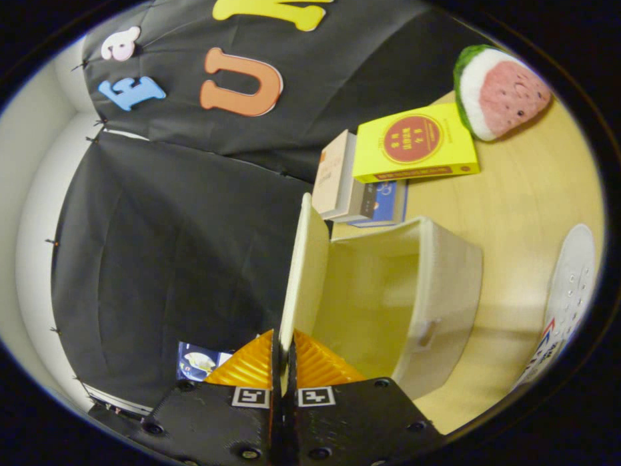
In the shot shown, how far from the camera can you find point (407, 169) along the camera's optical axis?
0.356 meters

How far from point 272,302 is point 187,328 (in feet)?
1.636

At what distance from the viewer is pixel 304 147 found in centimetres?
78.3

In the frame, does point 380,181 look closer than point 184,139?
Yes

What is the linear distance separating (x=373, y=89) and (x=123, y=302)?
1.490 meters

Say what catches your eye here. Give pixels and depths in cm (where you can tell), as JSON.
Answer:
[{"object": "wooden table", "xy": [521, 190]}, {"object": "yellow book", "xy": [415, 143], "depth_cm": 34.4}, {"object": "watermelon-slice plush", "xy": [499, 90]}, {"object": "cream fabric storage box", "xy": [442, 283], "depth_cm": 18.0}, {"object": "white shoe", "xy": [572, 283]}]

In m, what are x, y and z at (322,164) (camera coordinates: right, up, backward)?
(0.041, 0.243, -0.637)

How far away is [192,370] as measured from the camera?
73.3cm

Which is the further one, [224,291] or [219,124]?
[224,291]

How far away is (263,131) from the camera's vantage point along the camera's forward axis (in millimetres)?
726

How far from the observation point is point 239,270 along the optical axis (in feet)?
3.252

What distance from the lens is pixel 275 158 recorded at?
0.886m

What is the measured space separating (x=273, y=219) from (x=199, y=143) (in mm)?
576

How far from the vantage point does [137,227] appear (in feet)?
2.716

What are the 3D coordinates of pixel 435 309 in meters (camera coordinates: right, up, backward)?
(0.125, -0.084, -0.171)

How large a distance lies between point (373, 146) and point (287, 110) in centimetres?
37.3

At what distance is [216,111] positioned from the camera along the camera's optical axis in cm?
63.7

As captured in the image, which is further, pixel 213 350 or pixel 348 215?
pixel 213 350
